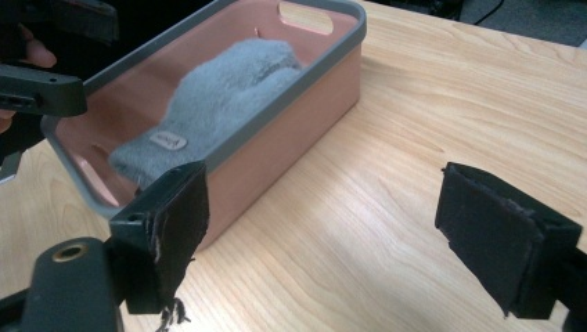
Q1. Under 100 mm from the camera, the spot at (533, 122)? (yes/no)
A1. No.

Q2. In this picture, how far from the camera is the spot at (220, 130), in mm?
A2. 248 mm or so.

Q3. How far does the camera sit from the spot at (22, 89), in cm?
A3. The depth is 15.4 cm.

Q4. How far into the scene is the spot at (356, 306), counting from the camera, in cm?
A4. Approximately 20.3 cm.

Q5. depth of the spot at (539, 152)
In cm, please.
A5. 24.2 cm.

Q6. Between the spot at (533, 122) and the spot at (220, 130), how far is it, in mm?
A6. About 270 mm.

